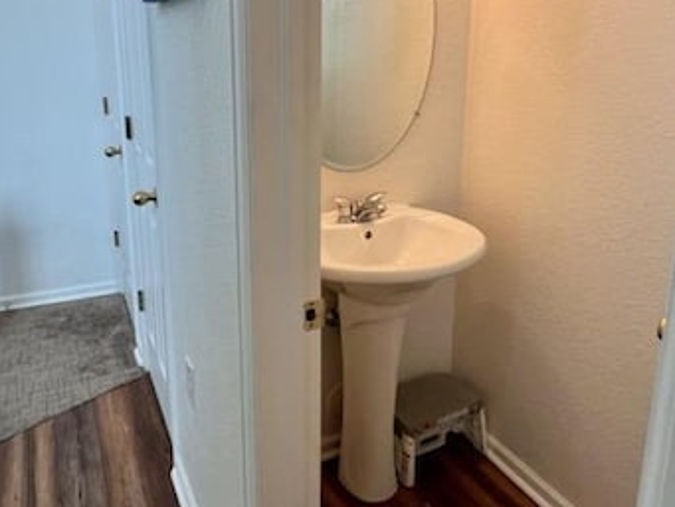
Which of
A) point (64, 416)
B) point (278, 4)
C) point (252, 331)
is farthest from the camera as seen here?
point (64, 416)

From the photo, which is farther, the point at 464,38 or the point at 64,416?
the point at 64,416

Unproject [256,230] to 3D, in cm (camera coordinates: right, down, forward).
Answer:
(-13, -4, 92)

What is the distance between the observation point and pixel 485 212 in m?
1.92

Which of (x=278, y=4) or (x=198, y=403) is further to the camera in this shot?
(x=198, y=403)

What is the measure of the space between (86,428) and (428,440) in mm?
1226

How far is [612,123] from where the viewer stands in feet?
4.71

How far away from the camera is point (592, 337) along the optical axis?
1628mm

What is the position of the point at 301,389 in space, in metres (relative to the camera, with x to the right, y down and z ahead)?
(-0.06, 0.22, 1.05)

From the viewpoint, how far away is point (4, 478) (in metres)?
2.00

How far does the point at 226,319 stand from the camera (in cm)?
113

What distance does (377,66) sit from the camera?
1.75 m

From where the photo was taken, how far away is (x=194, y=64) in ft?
3.76

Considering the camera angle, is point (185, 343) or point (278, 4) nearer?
point (278, 4)

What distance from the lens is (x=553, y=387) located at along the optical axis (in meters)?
1.79

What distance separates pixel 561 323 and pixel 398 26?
1001 mm

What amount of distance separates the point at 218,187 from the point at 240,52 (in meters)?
0.30

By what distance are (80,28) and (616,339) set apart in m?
2.73

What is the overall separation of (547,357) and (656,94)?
0.83 m

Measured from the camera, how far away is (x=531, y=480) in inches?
75.3

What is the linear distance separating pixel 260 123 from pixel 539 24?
1.07 metres

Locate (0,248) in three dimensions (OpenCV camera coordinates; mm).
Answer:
(-1709, -45, 3038)

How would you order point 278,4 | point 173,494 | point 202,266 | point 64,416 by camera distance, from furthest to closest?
point 64,416, point 173,494, point 202,266, point 278,4
